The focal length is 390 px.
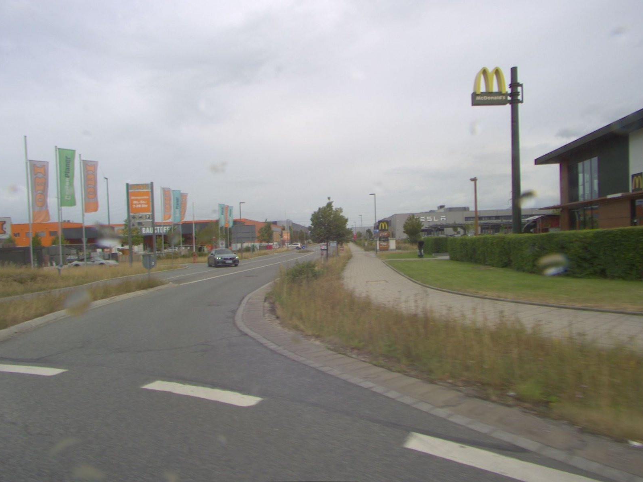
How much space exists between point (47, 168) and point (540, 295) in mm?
31863

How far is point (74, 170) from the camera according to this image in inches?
1239

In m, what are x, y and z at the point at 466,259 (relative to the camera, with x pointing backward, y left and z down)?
(-25.14, -9.14, 1.13)

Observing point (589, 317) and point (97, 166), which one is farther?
point (97, 166)

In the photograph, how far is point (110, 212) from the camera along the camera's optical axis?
45.8 meters

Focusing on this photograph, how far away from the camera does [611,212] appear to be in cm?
3374

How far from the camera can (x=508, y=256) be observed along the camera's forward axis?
1767 cm

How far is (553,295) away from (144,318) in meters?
10.1

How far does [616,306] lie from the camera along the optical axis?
26.1 ft

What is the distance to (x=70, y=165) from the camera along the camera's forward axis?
31.3 meters

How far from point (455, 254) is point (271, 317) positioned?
20.7m

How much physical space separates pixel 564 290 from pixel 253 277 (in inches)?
568

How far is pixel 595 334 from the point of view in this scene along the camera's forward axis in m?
6.19

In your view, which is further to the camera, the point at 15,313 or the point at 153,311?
the point at 153,311

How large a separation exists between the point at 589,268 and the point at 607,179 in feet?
87.9

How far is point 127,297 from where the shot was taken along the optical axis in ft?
43.7

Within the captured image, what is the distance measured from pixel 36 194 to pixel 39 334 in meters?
26.1

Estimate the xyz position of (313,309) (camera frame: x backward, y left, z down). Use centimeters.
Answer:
(-802, 17, 134)

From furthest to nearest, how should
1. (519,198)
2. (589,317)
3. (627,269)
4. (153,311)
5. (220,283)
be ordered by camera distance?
1. (519,198)
2. (220,283)
3. (627,269)
4. (153,311)
5. (589,317)

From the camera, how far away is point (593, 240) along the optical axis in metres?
12.8

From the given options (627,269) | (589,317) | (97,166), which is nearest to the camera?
(589,317)

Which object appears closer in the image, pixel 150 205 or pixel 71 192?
pixel 71 192

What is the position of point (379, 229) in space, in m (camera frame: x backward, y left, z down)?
(-48.79, -7.04, -1.29)
